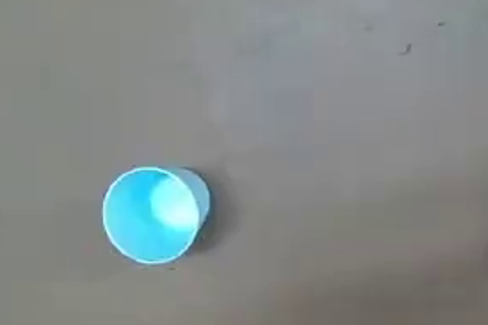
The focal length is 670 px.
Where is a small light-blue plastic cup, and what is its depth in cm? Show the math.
Pixel: (153, 207)
Endpoints: (156, 167), (156, 263)
Apparent span = 263 - 167 = 96 px
Physical span: about 8.2 cm
Depth = focal length * physical span / apparent span = 670 * 8.2 / 96 = 57.2 cm
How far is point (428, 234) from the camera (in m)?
0.594
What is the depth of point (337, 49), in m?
0.570
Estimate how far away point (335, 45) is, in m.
0.570
